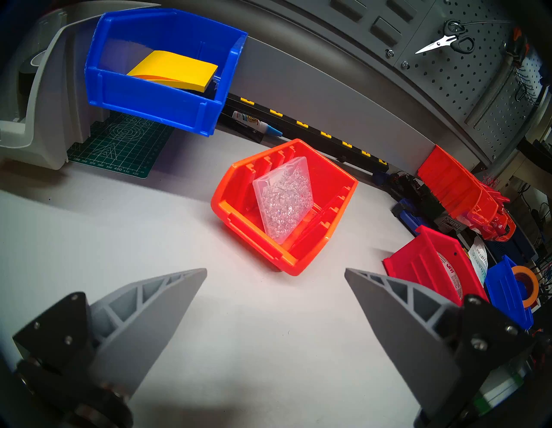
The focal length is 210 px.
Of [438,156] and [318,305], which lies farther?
[438,156]

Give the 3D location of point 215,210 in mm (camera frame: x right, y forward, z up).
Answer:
(-56, 195, 5)

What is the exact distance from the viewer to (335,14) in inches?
9.77

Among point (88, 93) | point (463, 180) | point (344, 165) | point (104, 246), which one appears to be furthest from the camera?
point (344, 165)

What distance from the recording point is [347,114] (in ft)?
1.093

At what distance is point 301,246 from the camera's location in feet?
0.675

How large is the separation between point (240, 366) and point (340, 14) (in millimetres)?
430

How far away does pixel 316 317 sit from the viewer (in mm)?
197

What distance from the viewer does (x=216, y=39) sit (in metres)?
0.238

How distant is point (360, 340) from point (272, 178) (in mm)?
192

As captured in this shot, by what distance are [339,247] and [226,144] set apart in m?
0.243

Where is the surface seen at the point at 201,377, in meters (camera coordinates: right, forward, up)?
(-0.051, 0.127, -0.111)

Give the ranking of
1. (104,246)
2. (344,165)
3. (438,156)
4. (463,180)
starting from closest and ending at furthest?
(104,246) → (463,180) → (438,156) → (344,165)

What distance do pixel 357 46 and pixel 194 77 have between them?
0.869 ft

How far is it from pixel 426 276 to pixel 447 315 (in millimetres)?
218

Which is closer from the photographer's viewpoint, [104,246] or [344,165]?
[104,246]

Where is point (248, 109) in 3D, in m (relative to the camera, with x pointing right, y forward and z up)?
(-0.054, 0.407, 0.211)

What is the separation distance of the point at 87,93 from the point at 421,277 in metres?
0.374

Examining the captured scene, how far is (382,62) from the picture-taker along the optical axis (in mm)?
303

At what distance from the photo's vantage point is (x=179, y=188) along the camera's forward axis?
0.235 meters

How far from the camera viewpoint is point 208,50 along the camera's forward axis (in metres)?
0.246

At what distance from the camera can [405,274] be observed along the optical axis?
10.39 inches

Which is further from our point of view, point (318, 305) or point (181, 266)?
point (318, 305)
